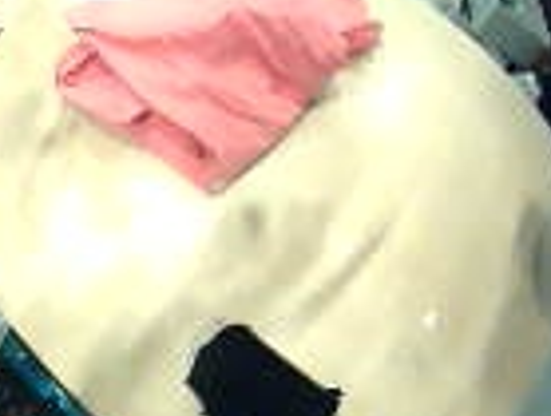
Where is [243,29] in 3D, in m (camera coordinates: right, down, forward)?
(-0.018, -0.185, 0.296)

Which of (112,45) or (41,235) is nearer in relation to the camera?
(112,45)

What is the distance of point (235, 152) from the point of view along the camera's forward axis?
32.4cm

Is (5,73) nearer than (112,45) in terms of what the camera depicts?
No

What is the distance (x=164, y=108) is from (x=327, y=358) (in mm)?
338

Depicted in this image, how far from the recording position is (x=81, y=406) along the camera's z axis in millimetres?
354

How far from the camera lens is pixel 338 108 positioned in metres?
0.380

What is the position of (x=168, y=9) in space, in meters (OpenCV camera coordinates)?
(-0.101, -0.235, 0.300)

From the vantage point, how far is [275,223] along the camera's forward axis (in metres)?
0.360

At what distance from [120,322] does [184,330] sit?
0.085 metres

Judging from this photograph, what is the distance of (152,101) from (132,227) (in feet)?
0.524

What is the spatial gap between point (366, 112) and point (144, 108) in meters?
0.265

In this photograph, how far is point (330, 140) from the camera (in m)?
0.375

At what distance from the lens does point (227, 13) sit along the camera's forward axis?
28.4cm

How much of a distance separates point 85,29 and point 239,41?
18.9cm

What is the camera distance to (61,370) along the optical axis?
314 mm

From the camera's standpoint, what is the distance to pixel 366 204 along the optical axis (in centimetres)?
37.3

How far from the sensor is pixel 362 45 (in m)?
0.359

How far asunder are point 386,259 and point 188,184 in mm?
251

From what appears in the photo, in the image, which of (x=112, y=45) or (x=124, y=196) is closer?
(x=112, y=45)

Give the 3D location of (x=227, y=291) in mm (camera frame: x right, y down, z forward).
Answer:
(-51, 97, 349)
